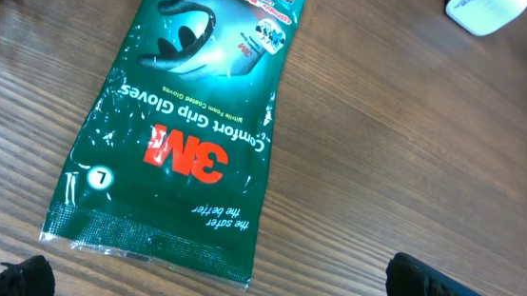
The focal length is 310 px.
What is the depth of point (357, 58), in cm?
33.8
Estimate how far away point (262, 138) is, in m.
0.246
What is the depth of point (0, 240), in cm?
18.1
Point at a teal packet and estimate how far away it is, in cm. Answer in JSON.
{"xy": [157, 200], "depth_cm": 20.8}
